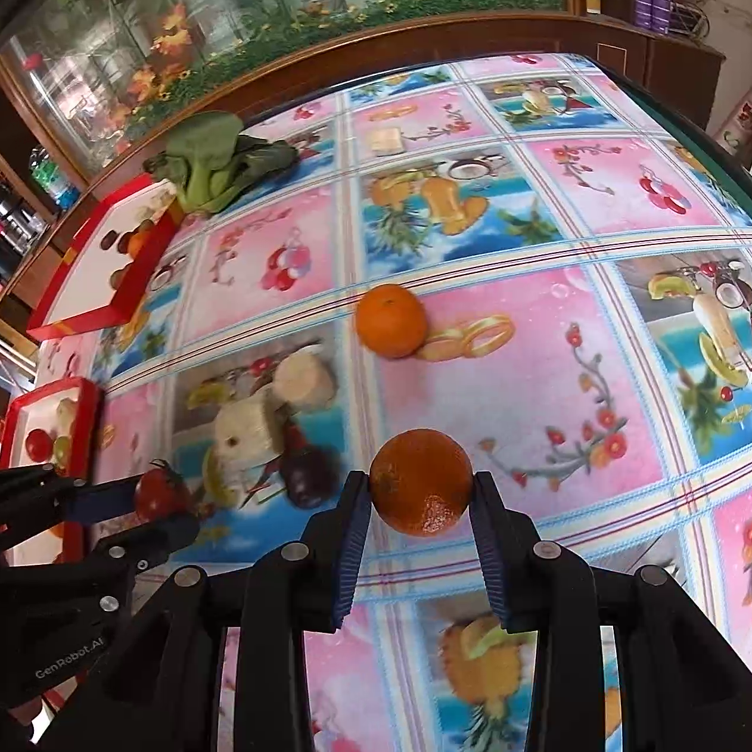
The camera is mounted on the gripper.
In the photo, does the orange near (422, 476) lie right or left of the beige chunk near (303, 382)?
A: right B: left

A

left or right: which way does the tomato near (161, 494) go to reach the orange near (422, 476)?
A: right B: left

A

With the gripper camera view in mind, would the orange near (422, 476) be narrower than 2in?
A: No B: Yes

B

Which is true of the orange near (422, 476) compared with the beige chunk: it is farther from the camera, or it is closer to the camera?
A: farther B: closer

B

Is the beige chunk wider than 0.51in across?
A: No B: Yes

B

